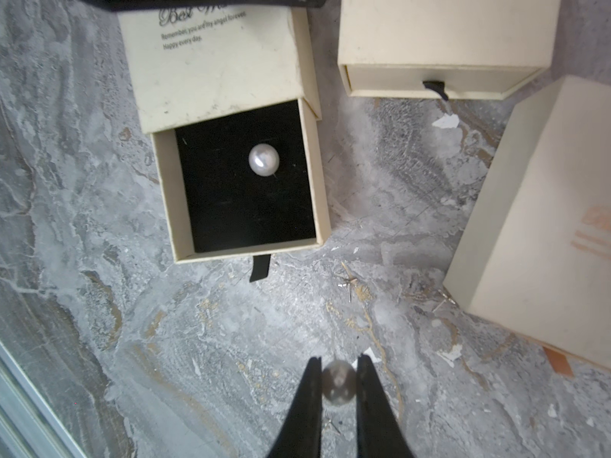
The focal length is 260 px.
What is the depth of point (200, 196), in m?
0.135
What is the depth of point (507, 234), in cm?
10.0
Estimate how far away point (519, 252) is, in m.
0.101
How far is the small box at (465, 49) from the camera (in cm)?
9.6
